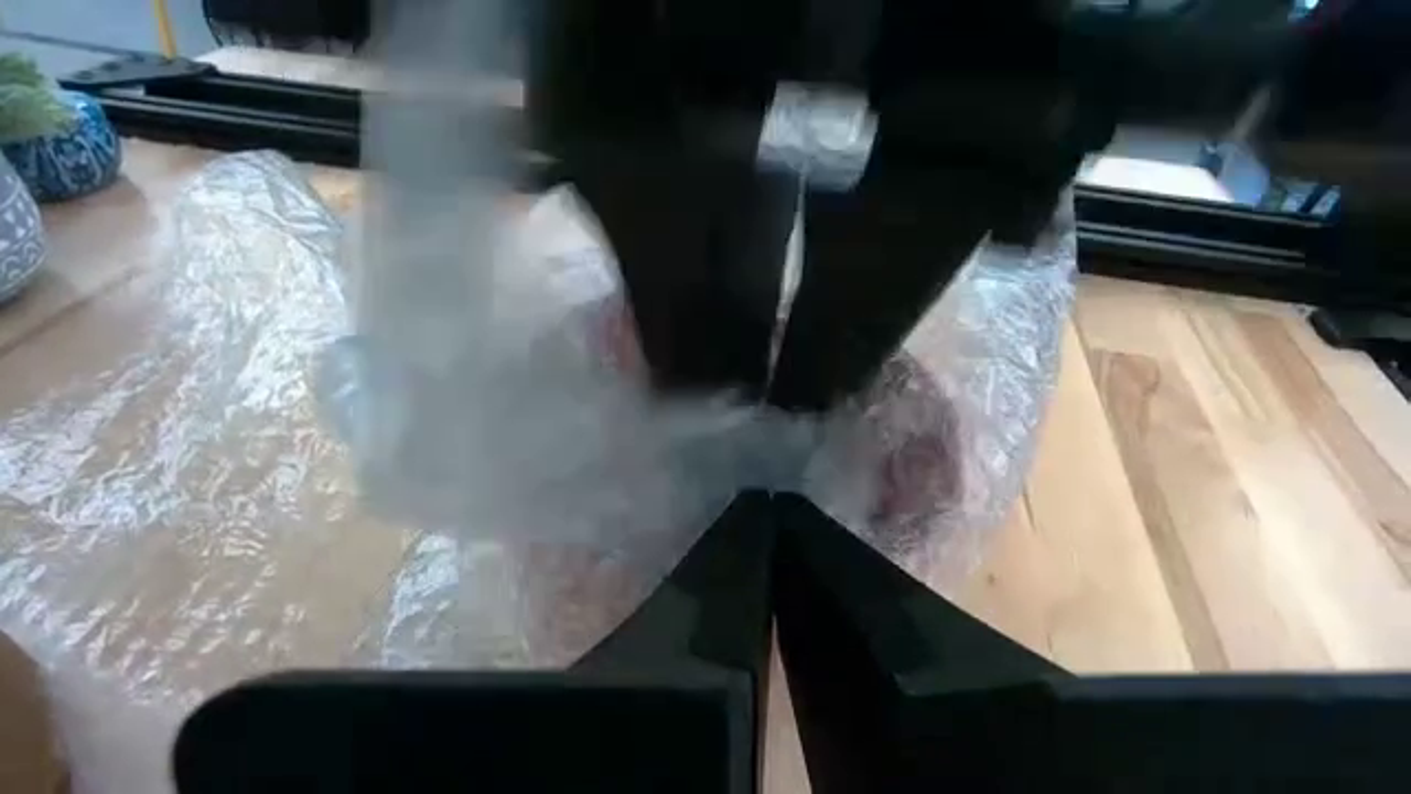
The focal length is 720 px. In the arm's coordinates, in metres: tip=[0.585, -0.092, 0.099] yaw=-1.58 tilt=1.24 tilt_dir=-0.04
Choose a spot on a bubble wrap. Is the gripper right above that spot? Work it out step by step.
Bubble wrap: at (739, 451)
Going straight down, the gripper lands at: (728, 790)
Gap right in the image: about -0.005 m
Gap up in the image: about 0.018 m
Image right, in the arm's axes = (cos(yaw), sin(yaw)) = (cos(-1.58), sin(-1.58)) = (-0.009, -1.000)
Image up, in the arm's axes = (-sin(yaw), cos(yaw)) = (1.000, -0.009)
Move = gap right * image right + gap up * image up = -0.005 * (-0.009, -1.000) + 0.018 * (1.000, -0.009) = (0.018, 0.005) m
Goal = tip + move = (0.585, -0.092) + (0.018, 0.005) = (0.603, -0.087) m
Distance to move = sqrt(0.018^2 + 0.005^2) = 0.019 m
Lined up (within 0.02 m)? 0.019 < 0.02, so yes
